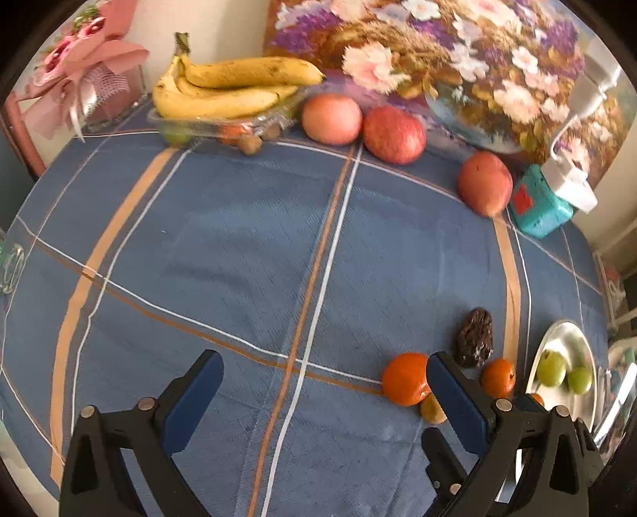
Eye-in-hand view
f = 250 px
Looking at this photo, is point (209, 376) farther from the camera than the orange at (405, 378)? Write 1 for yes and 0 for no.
0
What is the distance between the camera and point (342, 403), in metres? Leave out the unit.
0.157
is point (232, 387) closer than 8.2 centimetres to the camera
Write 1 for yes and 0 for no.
0
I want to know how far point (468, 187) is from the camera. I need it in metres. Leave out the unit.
0.235
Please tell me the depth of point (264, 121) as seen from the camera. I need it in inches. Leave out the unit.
7.6
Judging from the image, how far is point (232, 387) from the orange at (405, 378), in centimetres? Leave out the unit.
11.7
